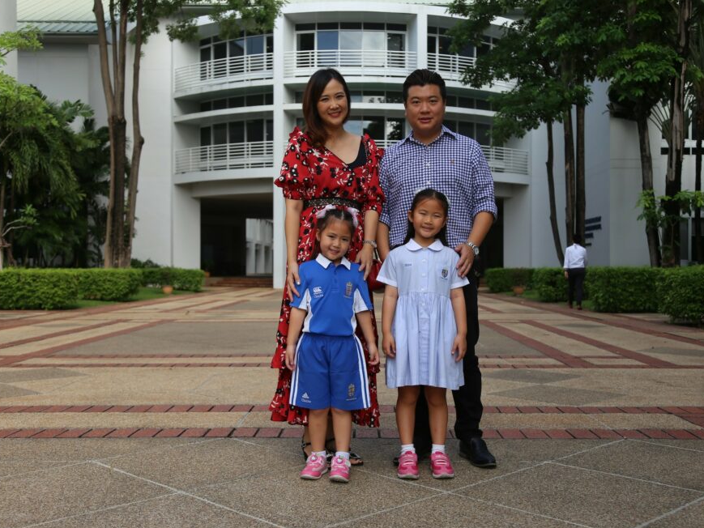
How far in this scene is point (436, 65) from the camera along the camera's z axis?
104 ft

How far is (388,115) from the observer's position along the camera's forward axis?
104 feet

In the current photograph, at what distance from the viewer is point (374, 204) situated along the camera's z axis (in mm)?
3578

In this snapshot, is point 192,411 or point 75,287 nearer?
point 192,411

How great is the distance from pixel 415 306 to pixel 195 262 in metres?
30.6

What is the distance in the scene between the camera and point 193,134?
33349 millimetres

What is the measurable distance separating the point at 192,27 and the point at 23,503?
76.2ft

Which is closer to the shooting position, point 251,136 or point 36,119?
point 36,119

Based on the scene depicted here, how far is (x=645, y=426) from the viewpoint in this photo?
14.2ft

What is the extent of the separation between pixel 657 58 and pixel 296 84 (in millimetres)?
19678

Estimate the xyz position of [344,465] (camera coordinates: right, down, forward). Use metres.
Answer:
(-0.03, 0.95, 3.27)

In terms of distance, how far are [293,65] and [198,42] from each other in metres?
5.22

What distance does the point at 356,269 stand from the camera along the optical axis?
11.3ft

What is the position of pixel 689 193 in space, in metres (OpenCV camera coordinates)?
(6.55, -1.38, 13.37)

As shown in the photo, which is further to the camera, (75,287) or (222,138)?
(222,138)

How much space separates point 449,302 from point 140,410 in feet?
8.62

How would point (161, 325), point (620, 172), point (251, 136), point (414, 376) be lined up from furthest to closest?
point (251, 136) → point (620, 172) → point (161, 325) → point (414, 376)

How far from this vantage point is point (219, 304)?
19.2m

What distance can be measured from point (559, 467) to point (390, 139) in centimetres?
2882

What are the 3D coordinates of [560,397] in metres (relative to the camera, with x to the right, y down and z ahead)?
(1.61, 1.03, 5.35)

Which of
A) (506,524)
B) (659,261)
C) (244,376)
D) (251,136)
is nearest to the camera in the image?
(506,524)

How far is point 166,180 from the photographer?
3240 centimetres

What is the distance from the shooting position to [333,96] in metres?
3.52
